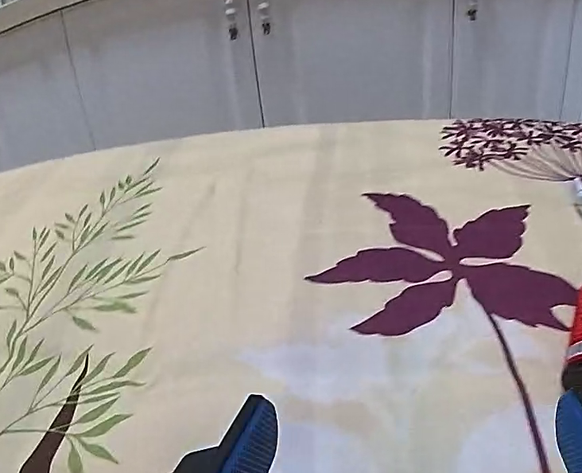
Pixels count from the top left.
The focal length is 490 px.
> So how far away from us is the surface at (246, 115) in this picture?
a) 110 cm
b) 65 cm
a
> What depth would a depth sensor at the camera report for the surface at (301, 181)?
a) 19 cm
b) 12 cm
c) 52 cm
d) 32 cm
d
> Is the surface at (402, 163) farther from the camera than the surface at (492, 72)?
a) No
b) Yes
a
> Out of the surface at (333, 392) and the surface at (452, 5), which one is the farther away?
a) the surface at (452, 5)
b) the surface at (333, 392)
a
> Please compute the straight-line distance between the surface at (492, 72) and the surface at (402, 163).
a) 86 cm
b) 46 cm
a
